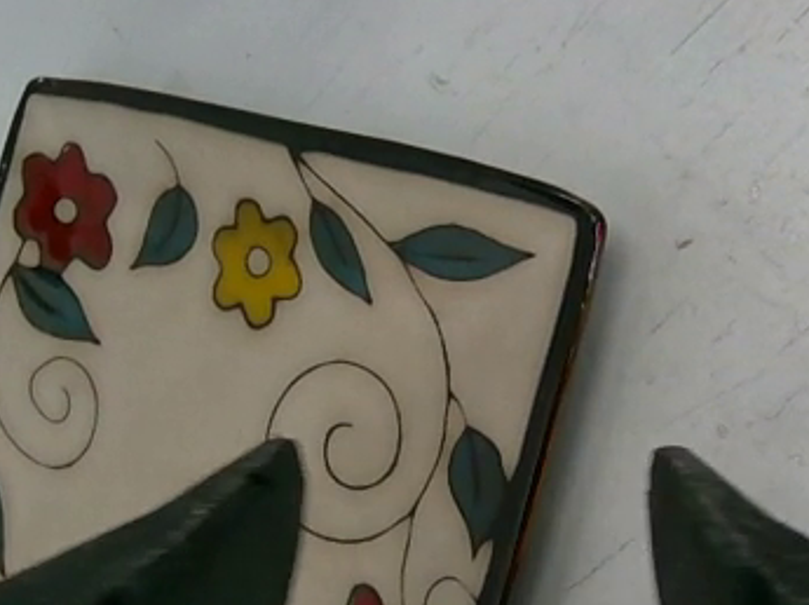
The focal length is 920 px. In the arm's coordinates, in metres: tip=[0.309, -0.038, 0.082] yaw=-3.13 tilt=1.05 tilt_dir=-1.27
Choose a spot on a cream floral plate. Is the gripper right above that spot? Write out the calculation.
Cream floral plate: at (207, 282)
Spot straight below the gripper: (623, 462)
Error right in the picture ≈ -0.116 m
Error up in the picture ≈ 0.049 m
Picture right, in the arm's axes = (cos(yaw), sin(yaw)) = (cos(-3.13), sin(-3.13)) = (-1.000, -0.012)
Picture up, in the arm's axes = (-sin(yaw), cos(yaw)) = (0.012, -1.000)
Move = error right * picture right + error up * picture up = -0.116 * (-1.000, -0.012) + 0.049 * (0.012, -1.000) = (0.117, -0.048) m
Target = tip + move = (0.309, -0.038) + (0.117, -0.048) = (0.426, -0.086) m
Distance to move = sqrt(0.117^2 + (-0.048)^2) = 0.126 m
Lined up (within 0.02 m)? 0.126 >= 0.02, so no
